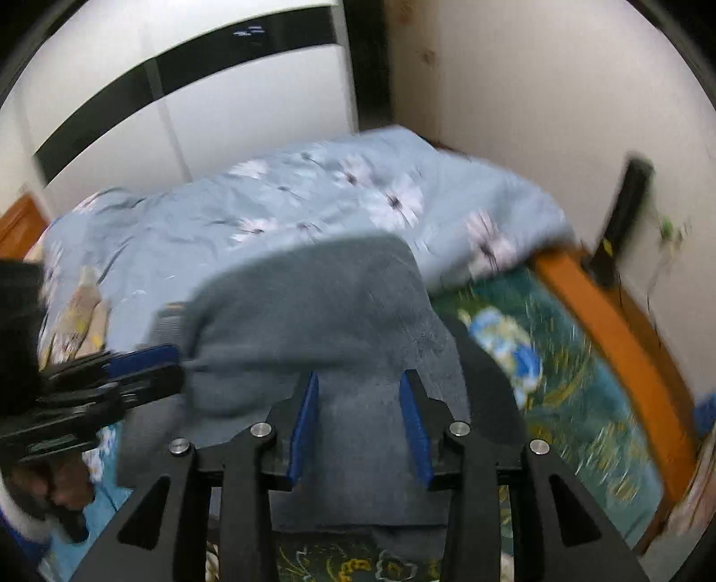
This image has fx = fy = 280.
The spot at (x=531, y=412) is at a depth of 13 in.
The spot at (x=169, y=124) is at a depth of 40 in.
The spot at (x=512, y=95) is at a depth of 49 in.
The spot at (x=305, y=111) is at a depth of 50 in.
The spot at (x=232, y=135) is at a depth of 49 in.
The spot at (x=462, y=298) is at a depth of 19 in.
